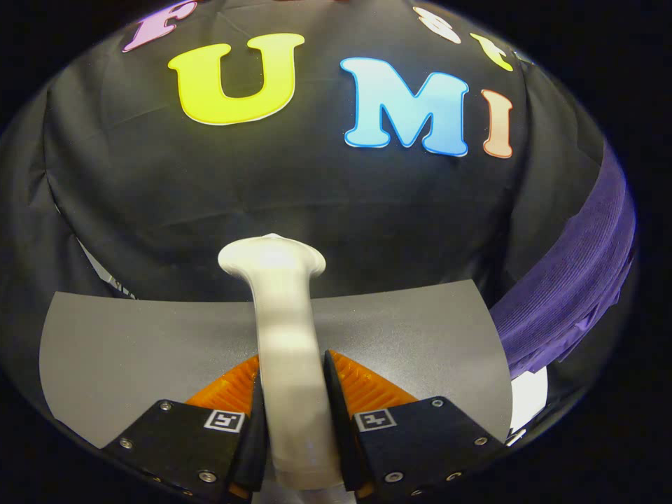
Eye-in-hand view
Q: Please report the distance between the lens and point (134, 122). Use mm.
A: Maybe 289 millimetres.
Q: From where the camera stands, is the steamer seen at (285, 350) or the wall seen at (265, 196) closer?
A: The steamer is the nearer one.
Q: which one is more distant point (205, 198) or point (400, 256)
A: Point (400, 256), by depth.
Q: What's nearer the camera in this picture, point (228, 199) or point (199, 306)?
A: I'd say point (199, 306).
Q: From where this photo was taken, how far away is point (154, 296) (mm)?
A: Roughly 661 millimetres.
